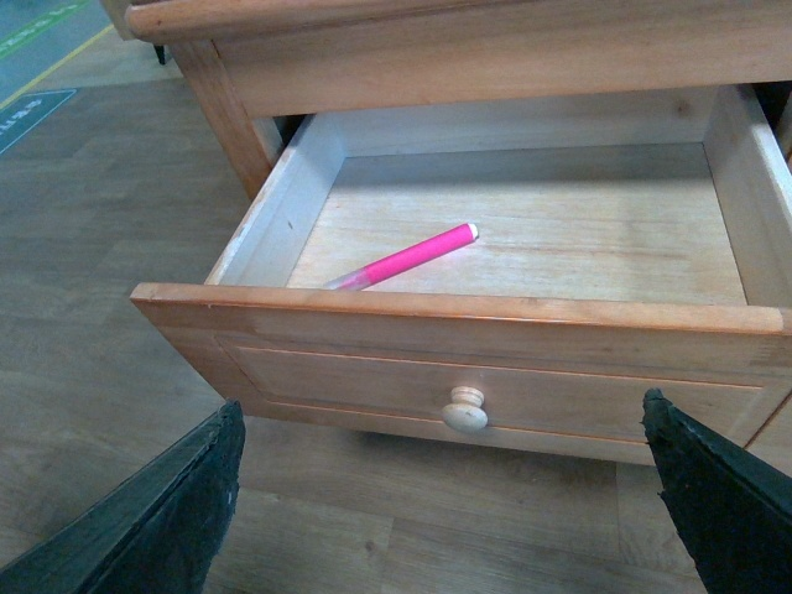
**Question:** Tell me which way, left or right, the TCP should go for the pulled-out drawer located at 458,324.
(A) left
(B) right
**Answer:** B

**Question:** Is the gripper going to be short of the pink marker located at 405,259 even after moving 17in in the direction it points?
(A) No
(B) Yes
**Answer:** A

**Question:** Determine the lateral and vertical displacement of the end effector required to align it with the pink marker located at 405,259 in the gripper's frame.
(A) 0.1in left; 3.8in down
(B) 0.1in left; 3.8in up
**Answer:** A

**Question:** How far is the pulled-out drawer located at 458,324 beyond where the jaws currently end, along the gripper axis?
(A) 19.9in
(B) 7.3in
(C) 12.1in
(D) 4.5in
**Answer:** D

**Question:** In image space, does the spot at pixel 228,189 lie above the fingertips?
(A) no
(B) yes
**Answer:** B

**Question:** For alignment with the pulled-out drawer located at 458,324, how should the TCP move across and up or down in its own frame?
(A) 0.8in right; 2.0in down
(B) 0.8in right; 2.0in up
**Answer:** A

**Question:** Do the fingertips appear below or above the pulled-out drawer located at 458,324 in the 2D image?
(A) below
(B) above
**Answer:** A

